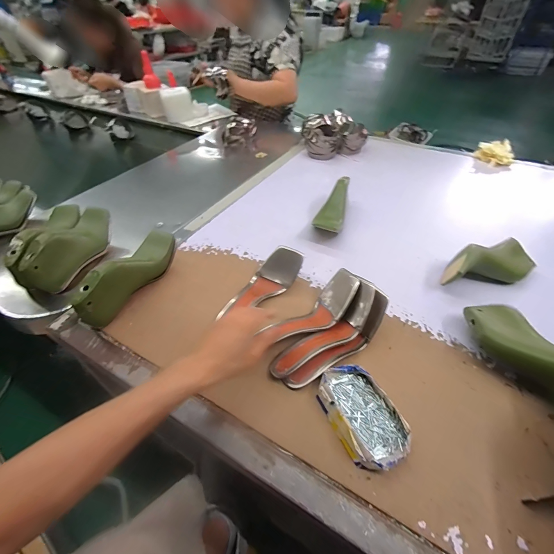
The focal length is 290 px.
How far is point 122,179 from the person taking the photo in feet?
3.097

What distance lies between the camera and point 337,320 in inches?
18.79

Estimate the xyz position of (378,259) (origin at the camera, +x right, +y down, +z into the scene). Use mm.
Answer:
(224, -39, 639)

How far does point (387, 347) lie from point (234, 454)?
0.281 meters

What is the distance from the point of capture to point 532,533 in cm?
30.8

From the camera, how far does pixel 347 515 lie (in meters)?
0.317

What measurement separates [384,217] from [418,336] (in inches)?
15.57

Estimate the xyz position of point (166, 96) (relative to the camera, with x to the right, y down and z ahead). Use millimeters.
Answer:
(-482, -786, 1257)

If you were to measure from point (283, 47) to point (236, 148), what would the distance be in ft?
1.622

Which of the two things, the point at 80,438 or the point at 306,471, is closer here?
the point at 80,438

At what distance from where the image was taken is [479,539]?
0.995 ft

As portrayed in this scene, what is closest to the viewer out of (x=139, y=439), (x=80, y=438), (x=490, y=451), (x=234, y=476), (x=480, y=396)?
(x=80, y=438)

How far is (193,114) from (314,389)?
1.401m

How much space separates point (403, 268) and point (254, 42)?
1229mm

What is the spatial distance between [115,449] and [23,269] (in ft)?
1.379

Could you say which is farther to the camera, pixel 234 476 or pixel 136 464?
pixel 136 464

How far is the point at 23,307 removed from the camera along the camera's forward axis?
0.547 metres

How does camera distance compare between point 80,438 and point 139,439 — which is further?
point 139,439

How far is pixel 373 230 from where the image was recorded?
2.354 feet

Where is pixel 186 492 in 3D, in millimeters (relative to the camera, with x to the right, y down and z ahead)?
(-115, 274, 366)

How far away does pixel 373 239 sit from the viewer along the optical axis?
2.263 ft

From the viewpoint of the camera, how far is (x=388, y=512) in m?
0.321

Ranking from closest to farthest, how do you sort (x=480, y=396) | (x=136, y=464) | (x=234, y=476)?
(x=480, y=396) → (x=234, y=476) → (x=136, y=464)
